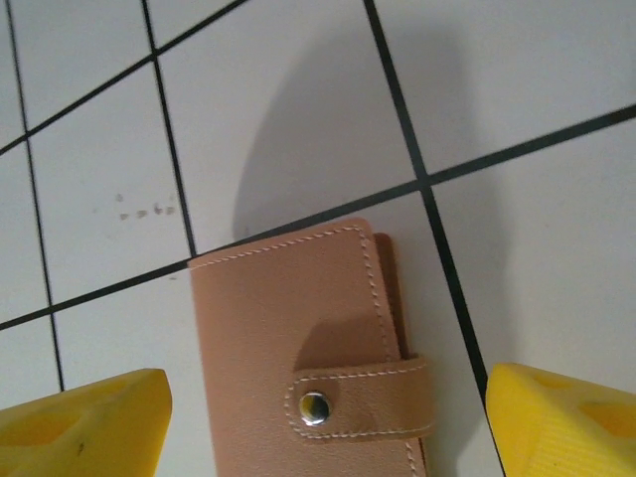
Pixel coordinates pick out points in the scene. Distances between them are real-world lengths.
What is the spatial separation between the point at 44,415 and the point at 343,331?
2.88 inches

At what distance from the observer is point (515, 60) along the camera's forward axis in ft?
0.397

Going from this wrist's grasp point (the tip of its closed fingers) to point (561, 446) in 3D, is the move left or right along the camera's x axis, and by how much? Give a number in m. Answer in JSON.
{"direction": "right", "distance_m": 0.038}

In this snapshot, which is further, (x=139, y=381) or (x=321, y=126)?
(x=321, y=126)

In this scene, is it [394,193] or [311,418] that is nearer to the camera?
[311,418]

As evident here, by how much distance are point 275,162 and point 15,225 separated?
17.1 cm

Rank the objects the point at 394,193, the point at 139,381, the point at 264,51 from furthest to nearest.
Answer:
the point at 264,51
the point at 394,193
the point at 139,381

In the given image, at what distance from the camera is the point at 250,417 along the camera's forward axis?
128mm

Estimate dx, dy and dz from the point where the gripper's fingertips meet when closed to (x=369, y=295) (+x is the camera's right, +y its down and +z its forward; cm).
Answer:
(1.3, -1.9, 2.1)

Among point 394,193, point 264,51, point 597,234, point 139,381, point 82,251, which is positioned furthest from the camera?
point 82,251

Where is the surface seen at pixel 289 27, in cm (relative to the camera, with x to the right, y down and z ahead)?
(-1.1, -8.5, 15.4)

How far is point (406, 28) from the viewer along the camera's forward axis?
0.443ft

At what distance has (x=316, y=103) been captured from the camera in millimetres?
148

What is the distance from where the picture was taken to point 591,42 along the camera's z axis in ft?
0.371

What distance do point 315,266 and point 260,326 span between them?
27 millimetres

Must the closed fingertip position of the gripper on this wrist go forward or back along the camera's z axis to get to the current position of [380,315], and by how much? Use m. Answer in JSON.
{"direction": "forward", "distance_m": 0.020}

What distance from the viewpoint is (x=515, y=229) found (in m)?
0.119

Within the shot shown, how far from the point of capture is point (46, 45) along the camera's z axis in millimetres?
217

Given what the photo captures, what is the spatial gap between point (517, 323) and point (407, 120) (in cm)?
7.4

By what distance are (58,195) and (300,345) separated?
0.552ft

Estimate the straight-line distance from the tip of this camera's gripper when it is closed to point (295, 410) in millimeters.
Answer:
29

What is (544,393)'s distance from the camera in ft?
0.237

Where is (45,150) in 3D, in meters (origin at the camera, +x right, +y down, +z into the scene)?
(-0.150, -0.051, 0.213)

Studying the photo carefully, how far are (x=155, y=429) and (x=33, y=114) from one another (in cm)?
21.4

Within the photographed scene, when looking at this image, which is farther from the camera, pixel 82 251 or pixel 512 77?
pixel 82 251

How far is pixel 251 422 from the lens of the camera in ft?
0.418

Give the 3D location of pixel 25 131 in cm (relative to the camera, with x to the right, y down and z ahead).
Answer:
(-16.6, -6.3, 22.1)
